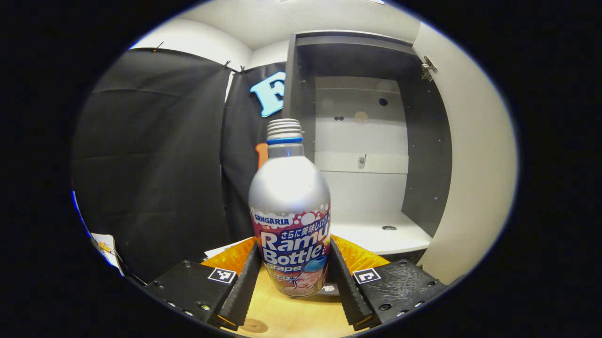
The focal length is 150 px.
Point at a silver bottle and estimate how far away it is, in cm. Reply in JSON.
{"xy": [289, 191], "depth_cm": 8.5}
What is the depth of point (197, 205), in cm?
71.2
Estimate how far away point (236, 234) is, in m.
0.883
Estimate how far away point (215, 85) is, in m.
0.730
